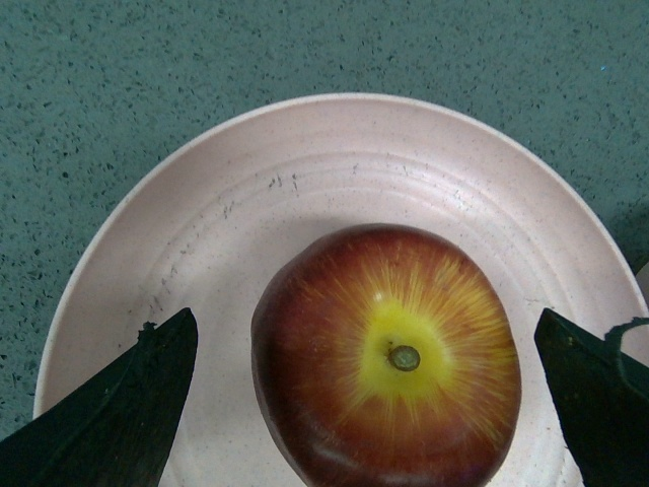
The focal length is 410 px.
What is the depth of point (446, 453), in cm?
9.0
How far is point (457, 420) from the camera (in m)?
0.092
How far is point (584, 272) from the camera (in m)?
0.168
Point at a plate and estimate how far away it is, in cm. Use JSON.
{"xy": [298, 169], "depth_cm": 16.6}
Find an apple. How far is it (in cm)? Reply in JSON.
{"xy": [386, 372], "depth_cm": 9.4}
